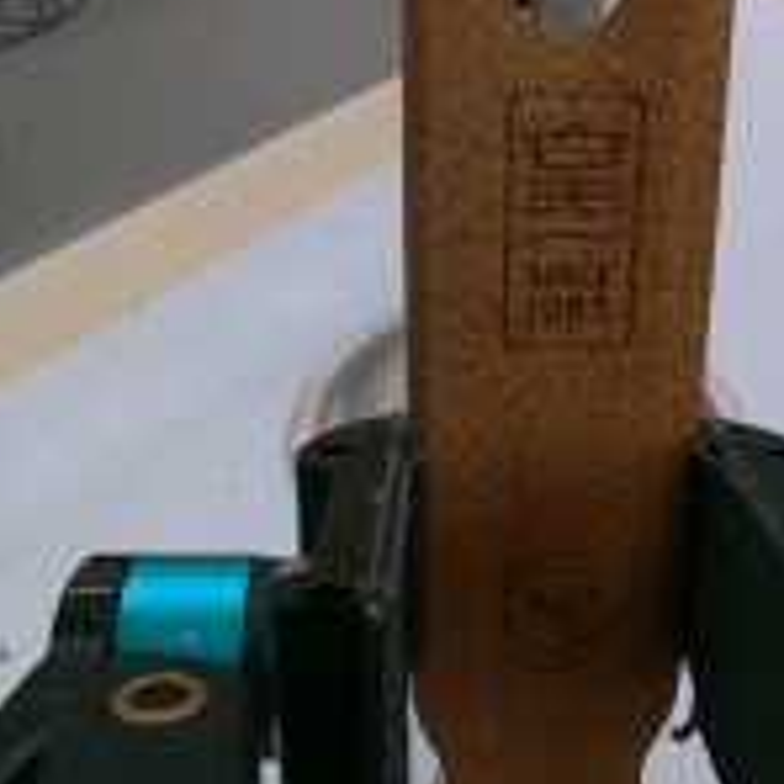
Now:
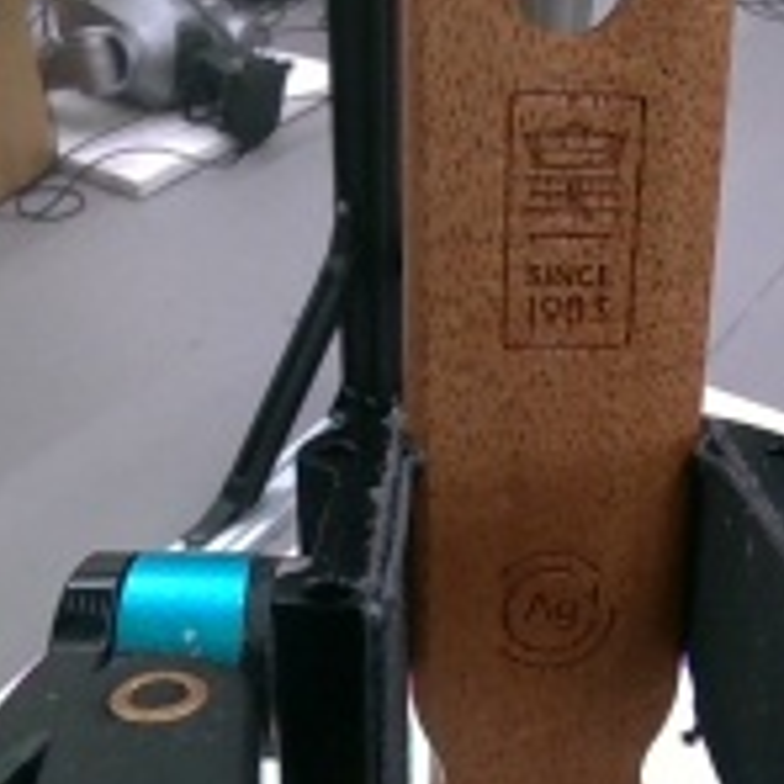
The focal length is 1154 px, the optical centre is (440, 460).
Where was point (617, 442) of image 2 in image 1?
moved
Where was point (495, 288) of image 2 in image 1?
moved
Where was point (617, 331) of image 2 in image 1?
moved
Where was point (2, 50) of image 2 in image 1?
out of view
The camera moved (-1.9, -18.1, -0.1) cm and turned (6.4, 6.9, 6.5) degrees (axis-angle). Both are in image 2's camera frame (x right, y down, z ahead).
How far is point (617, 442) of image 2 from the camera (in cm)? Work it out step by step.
Match in image 1: it moved, so can't triangulate
Depth ≈ 9.4 cm
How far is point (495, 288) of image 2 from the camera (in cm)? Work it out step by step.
Match in image 1: it moved, so can't triangulate
Depth ≈ 9.1 cm
